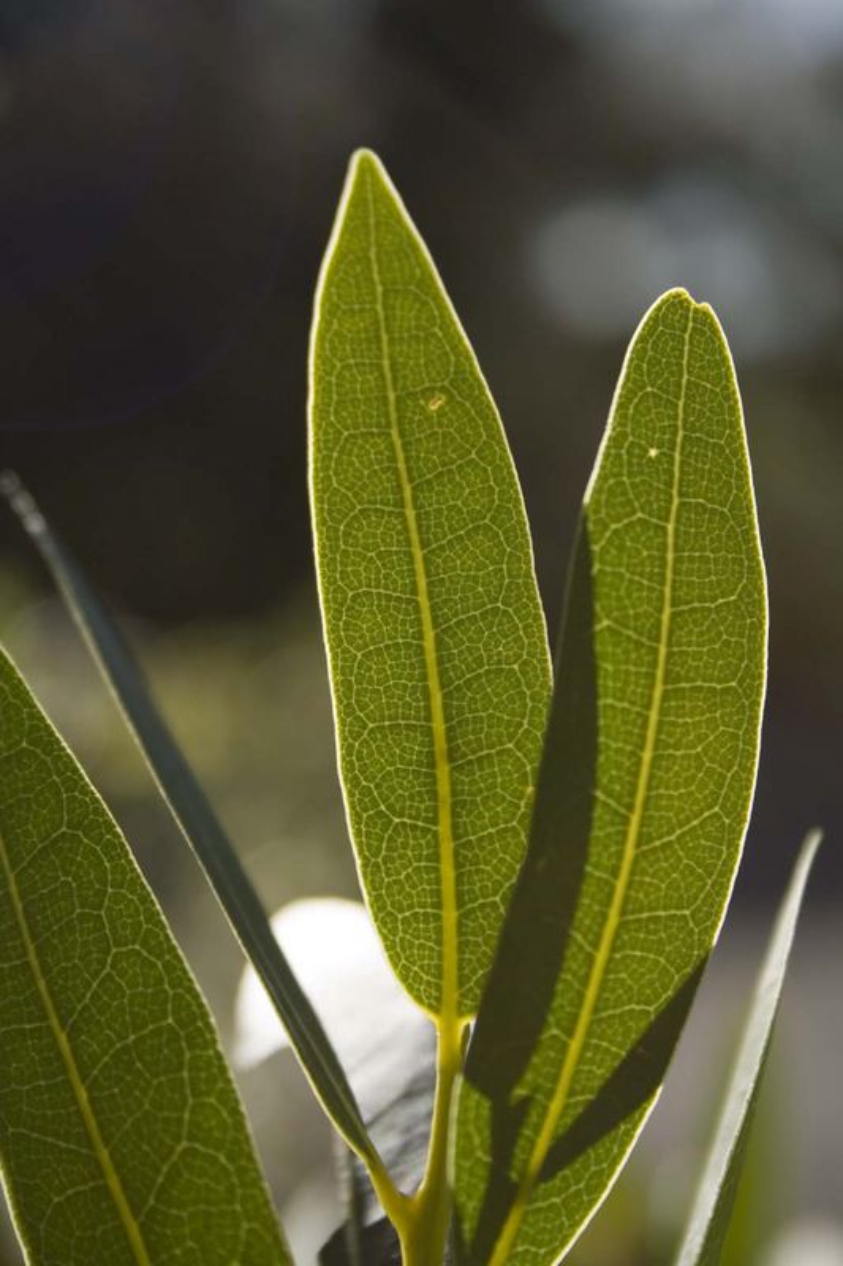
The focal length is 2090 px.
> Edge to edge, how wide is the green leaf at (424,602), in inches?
0.7 inches
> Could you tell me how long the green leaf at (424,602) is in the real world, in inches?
2.9 inches
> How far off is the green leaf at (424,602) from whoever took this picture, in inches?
7.0 inches
